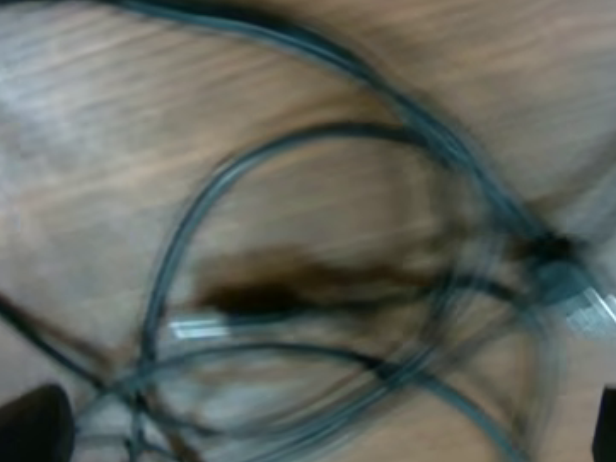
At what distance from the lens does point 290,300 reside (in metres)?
0.159

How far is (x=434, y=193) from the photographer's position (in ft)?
0.474

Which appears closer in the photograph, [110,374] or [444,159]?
[444,159]

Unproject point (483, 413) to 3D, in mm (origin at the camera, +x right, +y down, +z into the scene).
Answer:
(57, 59, 177)

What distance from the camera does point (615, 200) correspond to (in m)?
0.144

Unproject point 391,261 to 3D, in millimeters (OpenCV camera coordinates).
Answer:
(23, 8, 154)

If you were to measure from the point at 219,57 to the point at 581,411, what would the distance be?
0.155 m

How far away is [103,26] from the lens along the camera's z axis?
5.07 inches

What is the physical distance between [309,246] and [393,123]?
4.0 centimetres

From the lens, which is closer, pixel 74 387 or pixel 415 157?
pixel 415 157

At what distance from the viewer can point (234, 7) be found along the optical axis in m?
0.126

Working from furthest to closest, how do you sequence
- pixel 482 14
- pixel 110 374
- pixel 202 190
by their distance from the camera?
pixel 110 374, pixel 202 190, pixel 482 14

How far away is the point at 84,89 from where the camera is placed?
0.135 m

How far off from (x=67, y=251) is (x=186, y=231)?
3.3cm

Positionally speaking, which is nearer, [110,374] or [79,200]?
[79,200]

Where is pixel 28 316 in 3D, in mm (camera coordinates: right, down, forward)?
(-80, 24, 164)

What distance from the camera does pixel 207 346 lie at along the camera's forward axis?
16.7cm

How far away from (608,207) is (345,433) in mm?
106

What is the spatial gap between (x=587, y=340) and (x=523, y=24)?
3.81 inches

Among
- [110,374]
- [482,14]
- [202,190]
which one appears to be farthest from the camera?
[110,374]

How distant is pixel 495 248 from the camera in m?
0.151

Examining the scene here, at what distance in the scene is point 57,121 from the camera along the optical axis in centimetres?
13.9

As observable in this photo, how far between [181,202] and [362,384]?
0.078m
